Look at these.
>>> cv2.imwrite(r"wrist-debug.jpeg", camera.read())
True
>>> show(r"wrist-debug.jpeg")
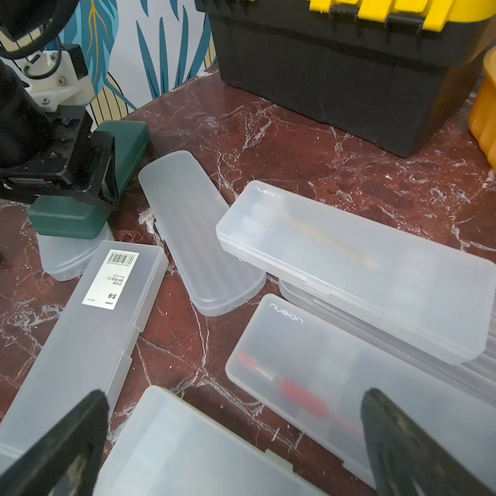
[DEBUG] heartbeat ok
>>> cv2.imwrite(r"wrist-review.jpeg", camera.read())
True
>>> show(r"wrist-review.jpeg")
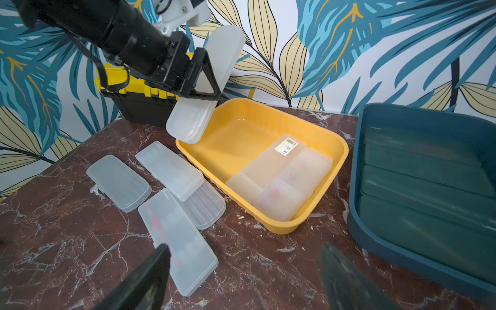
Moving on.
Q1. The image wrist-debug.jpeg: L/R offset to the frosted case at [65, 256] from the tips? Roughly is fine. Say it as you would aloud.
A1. Left eighteen centimetres.

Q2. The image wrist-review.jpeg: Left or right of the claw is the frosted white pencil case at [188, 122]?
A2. Left.

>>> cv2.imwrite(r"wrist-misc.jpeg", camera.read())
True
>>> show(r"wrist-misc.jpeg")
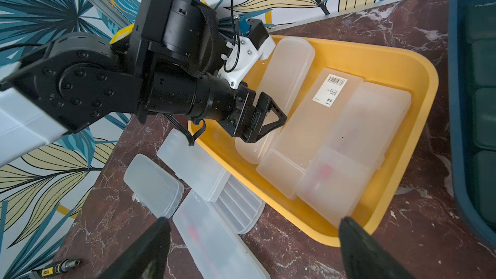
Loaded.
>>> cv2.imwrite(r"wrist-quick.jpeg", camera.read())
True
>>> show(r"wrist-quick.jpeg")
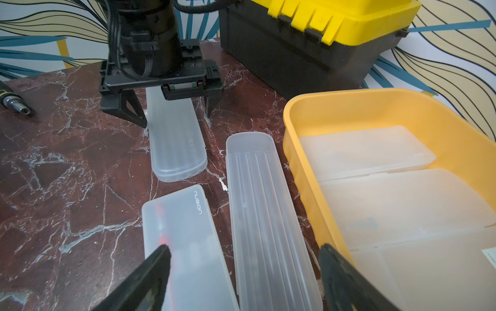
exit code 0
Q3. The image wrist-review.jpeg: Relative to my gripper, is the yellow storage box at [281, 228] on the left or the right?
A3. Right.

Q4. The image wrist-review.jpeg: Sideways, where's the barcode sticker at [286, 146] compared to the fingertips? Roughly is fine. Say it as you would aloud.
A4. Right ten centimetres.

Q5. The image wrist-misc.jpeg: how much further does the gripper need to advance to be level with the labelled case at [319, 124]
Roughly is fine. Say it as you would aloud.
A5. Twenty-one centimetres.

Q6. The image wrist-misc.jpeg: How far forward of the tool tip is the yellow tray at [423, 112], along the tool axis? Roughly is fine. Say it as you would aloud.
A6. Thirteen centimetres.

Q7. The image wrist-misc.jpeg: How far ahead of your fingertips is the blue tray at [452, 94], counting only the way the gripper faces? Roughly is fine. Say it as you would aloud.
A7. Thirteen centimetres.

